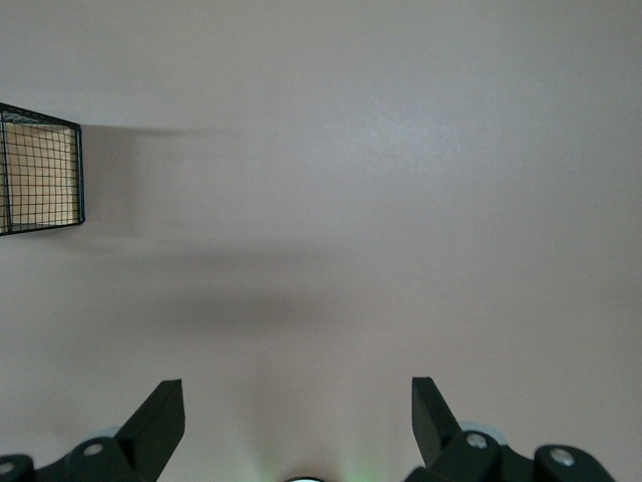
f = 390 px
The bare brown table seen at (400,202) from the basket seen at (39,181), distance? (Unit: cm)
Approximately 55.9 cm.

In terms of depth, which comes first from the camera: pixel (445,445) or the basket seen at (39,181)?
Pixel (445,445) is nearer the lens.

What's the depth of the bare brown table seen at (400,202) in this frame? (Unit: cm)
That's 61.6 cm.

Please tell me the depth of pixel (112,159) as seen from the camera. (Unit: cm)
Maybe 62.0 cm.

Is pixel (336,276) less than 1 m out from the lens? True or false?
true

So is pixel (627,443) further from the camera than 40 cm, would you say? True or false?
true

